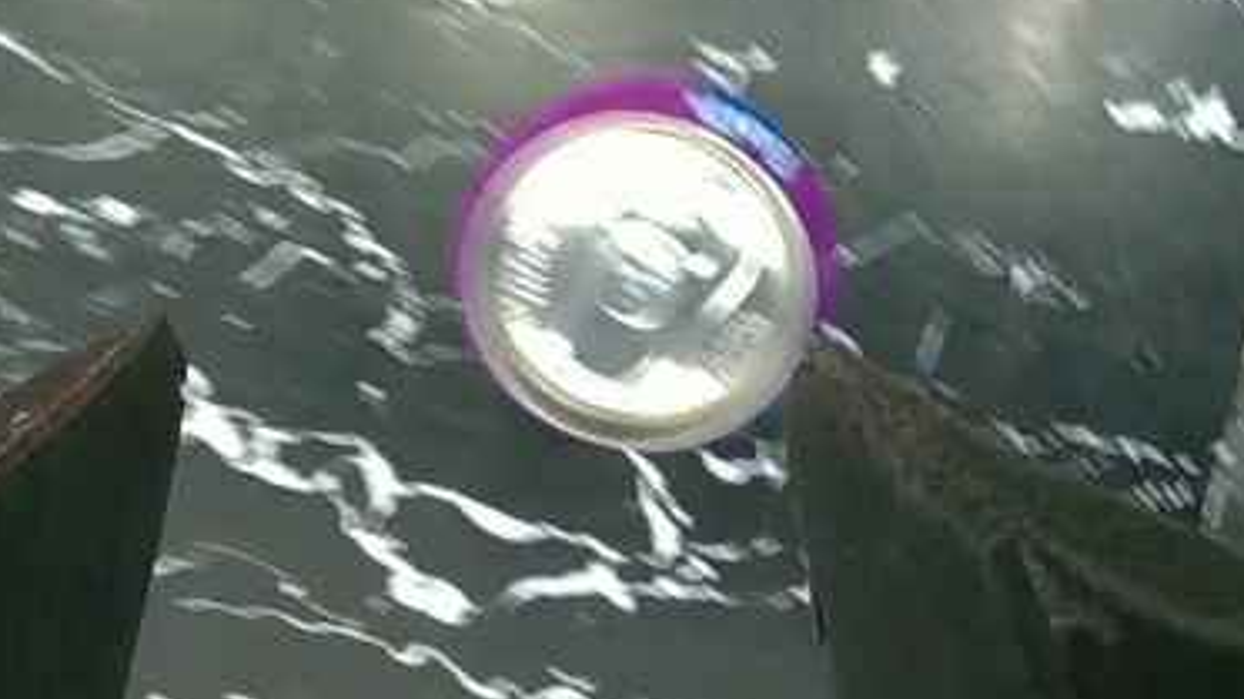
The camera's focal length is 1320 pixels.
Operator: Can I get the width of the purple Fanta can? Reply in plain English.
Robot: The width across the purple Fanta can works out to 5.8 centimetres.
